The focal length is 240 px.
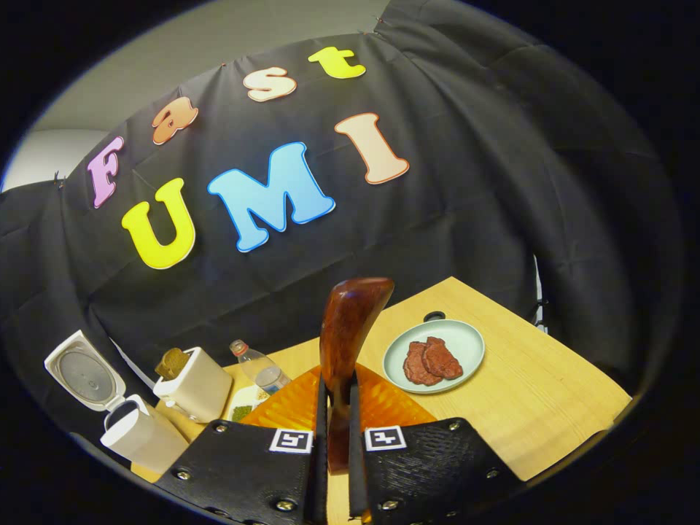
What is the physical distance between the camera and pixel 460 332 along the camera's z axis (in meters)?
0.423

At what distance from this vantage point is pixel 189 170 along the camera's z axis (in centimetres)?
62.2

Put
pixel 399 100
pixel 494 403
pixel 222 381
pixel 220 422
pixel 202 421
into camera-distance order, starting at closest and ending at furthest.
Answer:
pixel 220 422 < pixel 494 403 < pixel 202 421 < pixel 222 381 < pixel 399 100

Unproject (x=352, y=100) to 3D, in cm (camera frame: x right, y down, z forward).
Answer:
(2.2, -65.4, 64.1)

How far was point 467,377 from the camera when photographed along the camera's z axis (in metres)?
0.306

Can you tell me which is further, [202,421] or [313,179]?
[313,179]

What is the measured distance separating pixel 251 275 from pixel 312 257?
22.3 cm

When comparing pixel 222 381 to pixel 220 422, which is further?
pixel 222 381

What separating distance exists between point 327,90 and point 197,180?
1.955ft

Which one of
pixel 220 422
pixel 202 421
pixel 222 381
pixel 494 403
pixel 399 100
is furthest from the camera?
pixel 399 100

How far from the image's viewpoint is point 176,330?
734 millimetres

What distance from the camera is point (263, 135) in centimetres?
64.0

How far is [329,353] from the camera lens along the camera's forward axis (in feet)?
0.326

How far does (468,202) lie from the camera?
0.695 metres

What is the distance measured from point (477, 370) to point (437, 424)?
361 millimetres

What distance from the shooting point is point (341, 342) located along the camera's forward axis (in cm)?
9.5

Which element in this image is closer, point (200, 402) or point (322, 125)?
point (200, 402)

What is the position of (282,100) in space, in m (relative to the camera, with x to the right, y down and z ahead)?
(-0.225, -0.654, 0.615)

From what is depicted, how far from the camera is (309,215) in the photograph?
72.0 cm

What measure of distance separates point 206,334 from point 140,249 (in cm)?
47.0

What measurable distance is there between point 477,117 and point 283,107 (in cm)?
67.5

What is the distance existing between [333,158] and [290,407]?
0.753 meters

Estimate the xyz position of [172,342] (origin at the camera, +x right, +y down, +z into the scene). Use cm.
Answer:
(-75.6, 39.0, 73.5)
